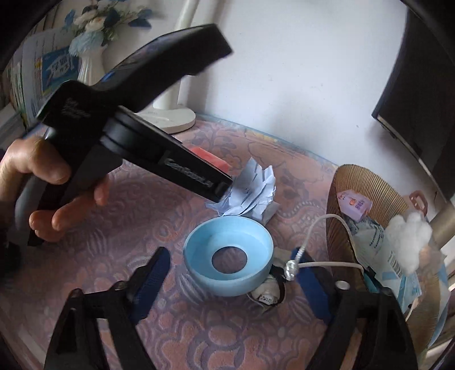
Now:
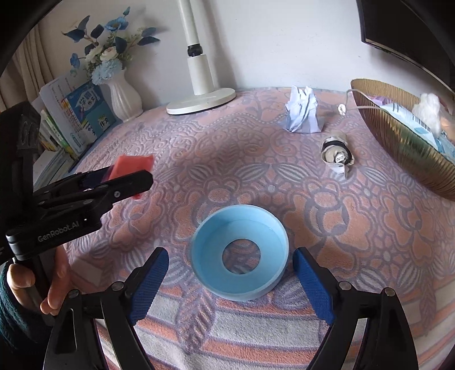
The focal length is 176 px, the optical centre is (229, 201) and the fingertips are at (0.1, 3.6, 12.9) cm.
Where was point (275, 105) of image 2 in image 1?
[228, 159]
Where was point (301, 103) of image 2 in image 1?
[250, 190]
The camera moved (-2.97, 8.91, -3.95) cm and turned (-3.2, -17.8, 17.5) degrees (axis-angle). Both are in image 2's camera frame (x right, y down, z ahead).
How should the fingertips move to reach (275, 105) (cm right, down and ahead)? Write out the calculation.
Same point in image 1: (228, 159)
Lens distortion: too large to triangulate
Depth by eye ≈ 26.7 cm
Right of the camera ≈ 8.0 cm
Down from the camera ≈ -16.8 cm
From the fingertips = (right, down, depth) − fingertips = (8.0, -16.8, 26.7) − (0.1, 3.6, 12.9) = (7.9, -20.4, 13.8) cm
Between the fingers? no
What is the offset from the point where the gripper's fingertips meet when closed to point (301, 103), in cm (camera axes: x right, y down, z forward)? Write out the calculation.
Same point in image 1: (250, 190)
Lens distortion: too large to triangulate
Depth by eye ≈ 17.6 cm
Right of the camera ≈ 8.7 cm
Down from the camera ≈ -11.9 cm
From the fingertips = (right, down, depth) − fingertips = (8.7, -11.9, 17.6) − (0.1, 3.6, 12.9) = (8.6, -15.5, 4.7) cm
Between the fingers? no
